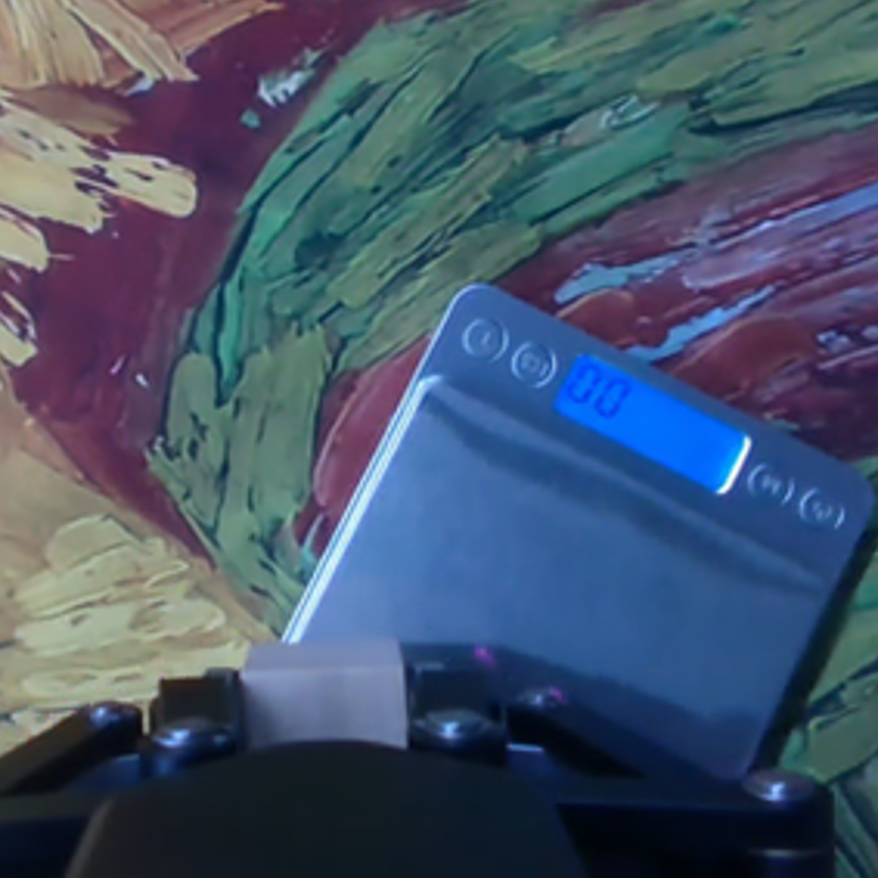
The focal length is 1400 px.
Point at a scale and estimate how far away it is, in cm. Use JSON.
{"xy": [603, 532], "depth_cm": 31.4}
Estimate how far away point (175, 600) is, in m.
0.326
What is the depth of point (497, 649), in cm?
31.2
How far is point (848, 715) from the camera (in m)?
0.322
